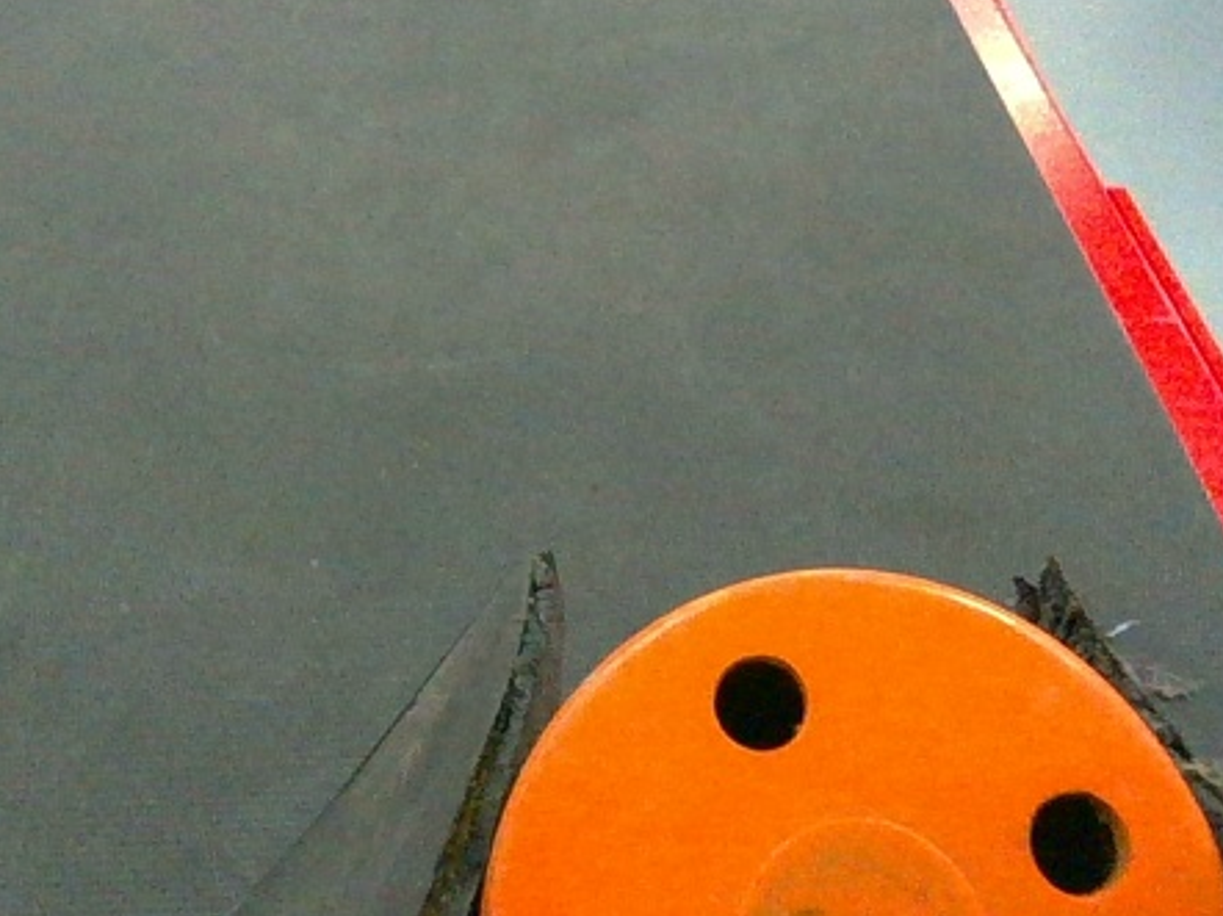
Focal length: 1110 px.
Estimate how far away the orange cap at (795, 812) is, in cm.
6.9
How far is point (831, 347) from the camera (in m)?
0.417
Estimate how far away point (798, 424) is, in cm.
38.7
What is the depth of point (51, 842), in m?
0.274
